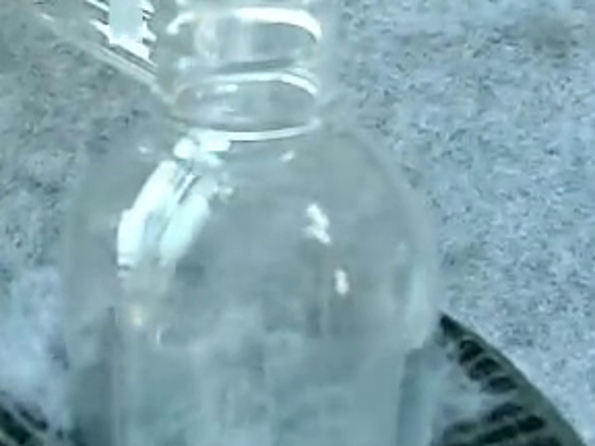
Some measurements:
Depth reading at pixel [447, 226]? Use cm. Answer in a sentence.

The depth of pixel [447, 226] is 24.8 cm.

Give me the depth of pixel [370, 81]. Use cm. Answer in a sentence.

The picture puts pixel [370, 81] at a depth of 28.0 cm.

distance from camera to pixel [529, 434]? Use cm. Answer in a sentence.

Seen from the camera, pixel [529, 434] lies at a depth of 10.5 cm.

Between pixel [577, 333] and pixel [5, 54], what's the distance? Use cm. Answer in a sentence.

The distance separating pixel [577, 333] and pixel [5, 54] is roughly 18.0 cm.

